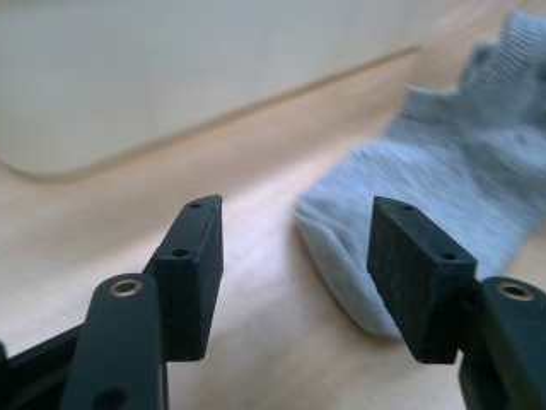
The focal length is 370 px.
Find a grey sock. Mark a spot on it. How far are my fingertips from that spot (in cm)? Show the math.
Where the fingertips would meet: at (294, 226), depth ≈ 11.2 cm
Grey sock: at (495, 147), depth ≈ 16.2 cm
Forward = object depth - fingertip depth = 16.2 - 11.2 = 5.0 cm
Right of the fingertips ≈ 9.4 cm
Down from the fingertips ≈ -3.2 cm
Distance = √(forward² + right² + down²) = √(5.0² + 9.4² + (-3.2)²) = 11.1 cm
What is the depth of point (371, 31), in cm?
20.9
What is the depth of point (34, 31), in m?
0.10
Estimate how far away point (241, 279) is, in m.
0.13
